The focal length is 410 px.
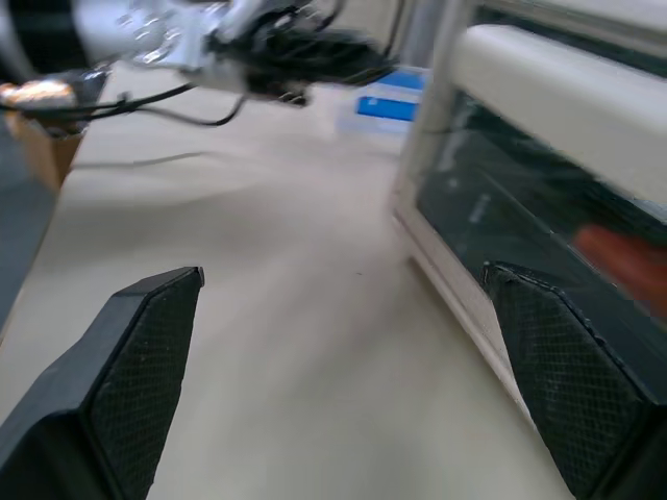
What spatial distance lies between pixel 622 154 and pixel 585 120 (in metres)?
0.019

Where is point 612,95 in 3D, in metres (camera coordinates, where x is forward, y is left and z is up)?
(0.142, -0.099, 0.054)

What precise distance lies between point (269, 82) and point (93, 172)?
19.4cm

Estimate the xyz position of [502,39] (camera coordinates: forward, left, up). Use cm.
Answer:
(18.6, -8.0, 9.6)

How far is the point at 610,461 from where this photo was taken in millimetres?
60

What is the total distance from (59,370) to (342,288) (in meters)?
0.245

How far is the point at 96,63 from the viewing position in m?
0.275

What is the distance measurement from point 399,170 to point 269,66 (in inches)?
4.45

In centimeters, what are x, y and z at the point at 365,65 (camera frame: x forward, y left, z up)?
(24.9, -2.2, 11.2)

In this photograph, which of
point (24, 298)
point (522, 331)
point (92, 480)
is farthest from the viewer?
point (24, 298)

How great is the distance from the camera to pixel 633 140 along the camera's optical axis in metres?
0.135

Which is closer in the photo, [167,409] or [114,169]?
[167,409]

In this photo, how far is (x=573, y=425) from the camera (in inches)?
2.67

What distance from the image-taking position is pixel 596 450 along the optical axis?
0.063 m

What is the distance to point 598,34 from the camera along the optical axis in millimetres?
171

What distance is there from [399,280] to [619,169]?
0.190 metres

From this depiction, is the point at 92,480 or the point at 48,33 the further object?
the point at 48,33

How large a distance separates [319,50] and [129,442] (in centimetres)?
23.3

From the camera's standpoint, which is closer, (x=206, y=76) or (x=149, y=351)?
(x=149, y=351)

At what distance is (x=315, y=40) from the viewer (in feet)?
0.794

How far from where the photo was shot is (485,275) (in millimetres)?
106

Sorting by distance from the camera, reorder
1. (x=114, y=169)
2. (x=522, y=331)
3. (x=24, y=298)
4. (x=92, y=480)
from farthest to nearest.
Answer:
(x=114, y=169), (x=24, y=298), (x=522, y=331), (x=92, y=480)

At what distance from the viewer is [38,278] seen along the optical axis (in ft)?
0.847
